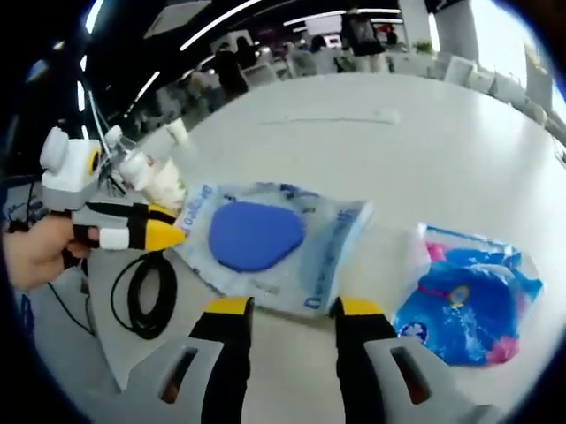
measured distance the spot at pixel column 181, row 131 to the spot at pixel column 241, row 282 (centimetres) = 64.7
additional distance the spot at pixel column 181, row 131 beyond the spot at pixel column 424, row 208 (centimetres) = 39.6
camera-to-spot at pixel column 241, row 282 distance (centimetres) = 14.4
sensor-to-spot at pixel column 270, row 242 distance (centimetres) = 16.2
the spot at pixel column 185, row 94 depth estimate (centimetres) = 351.1
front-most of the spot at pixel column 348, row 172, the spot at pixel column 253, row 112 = spot at pixel column 348, row 172
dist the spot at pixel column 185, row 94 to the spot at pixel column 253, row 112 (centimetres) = 491.5
